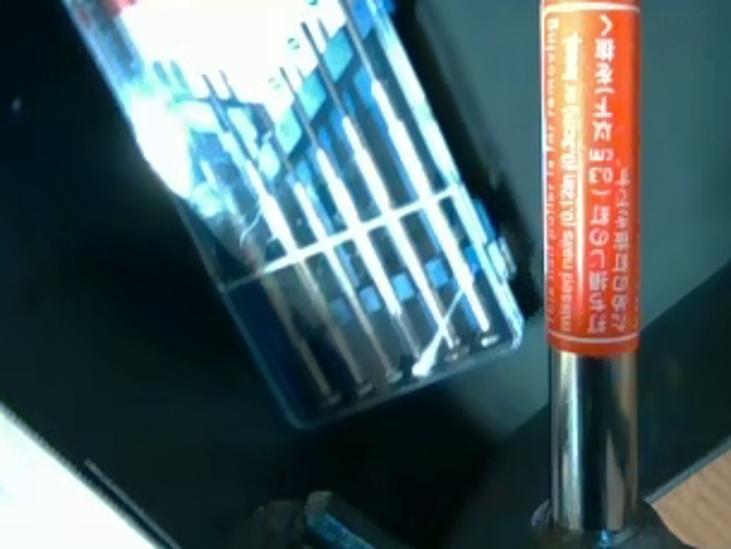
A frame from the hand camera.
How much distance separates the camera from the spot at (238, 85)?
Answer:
8.1 in
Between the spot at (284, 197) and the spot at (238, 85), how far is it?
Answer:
1.2 in
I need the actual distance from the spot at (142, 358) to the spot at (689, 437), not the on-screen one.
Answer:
5.1 in
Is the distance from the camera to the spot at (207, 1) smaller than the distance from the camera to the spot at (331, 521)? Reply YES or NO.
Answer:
NO
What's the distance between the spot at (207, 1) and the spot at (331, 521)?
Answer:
5.9 in
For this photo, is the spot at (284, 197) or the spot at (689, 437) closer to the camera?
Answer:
the spot at (689, 437)
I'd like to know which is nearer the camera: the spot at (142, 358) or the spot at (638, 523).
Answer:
the spot at (638, 523)
